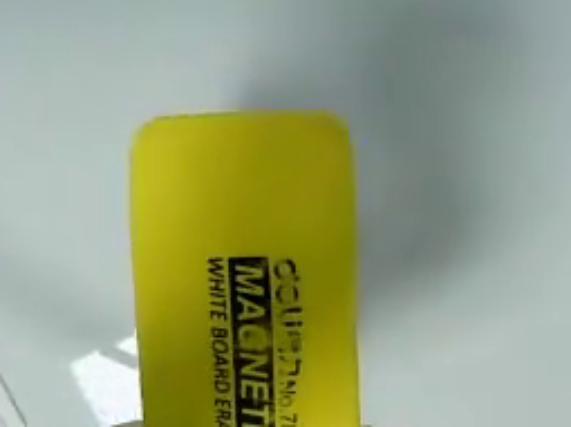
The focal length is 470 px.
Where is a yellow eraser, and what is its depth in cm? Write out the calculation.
Pixel: (245, 195)
Opposite edges: (140, 343), (355, 338)
Span in the image = sqrt((355 - 140)**2 + (343 - 338)**2) = 215 px
Actual span ~ 4.2 cm
Depth = focal length * actual span / span in the image = 470 * 4.2 / 215 = 9.2 cm
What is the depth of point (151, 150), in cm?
9.1
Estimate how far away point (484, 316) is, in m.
0.190
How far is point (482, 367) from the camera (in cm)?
19.0
